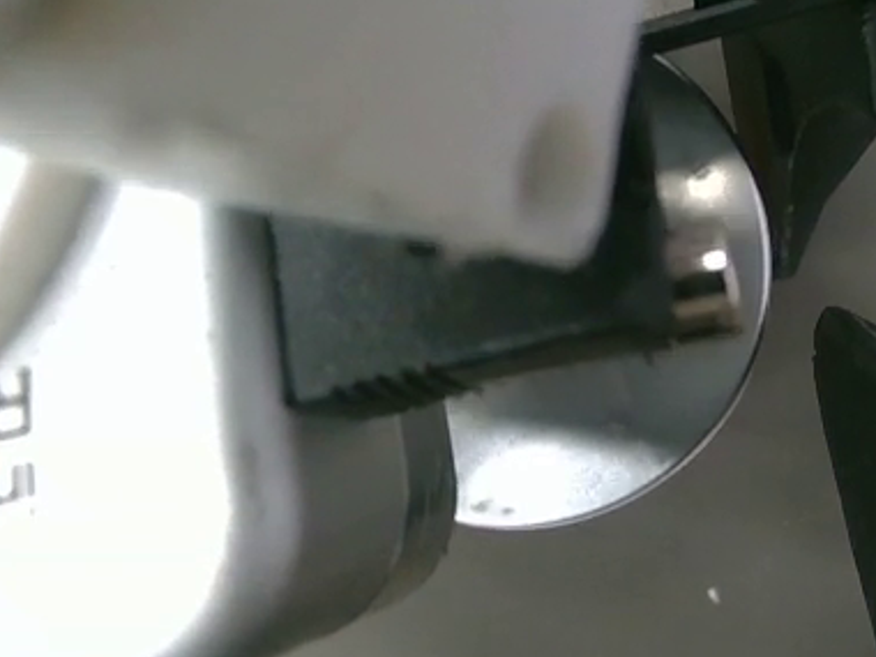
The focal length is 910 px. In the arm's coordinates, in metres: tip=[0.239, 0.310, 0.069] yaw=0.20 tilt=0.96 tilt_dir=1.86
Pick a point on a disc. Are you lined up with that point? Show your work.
Disc: at (614, 439)
Spot straight below the gripper: (577, 323)
Error right in the image ≈ 0.012 m
Error up in the image ≈ -0.015 m
Image right, in the arm's axes = (cos(yaw), sin(yaw)) = (cos(0.20), sin(0.20)) = (0.980, 0.199)
Image up, in the arm's axes = (-sin(yaw), cos(yaw)) = (-0.199, 0.980)
Move = error right × image right + error up × image up = 0.012 × (0.980, 0.199) + (-0.015) × (-0.199, 0.980) = (0.015, -0.012) m
Goal = tip + move = (0.239, 0.310) + (0.015, -0.012) = (0.254, 0.298) m
Length of the move = √(0.015² + (-0.012)²) = 0.019 m
Lined up (within 0.02 m)? 0.019 < 0.02, so yes
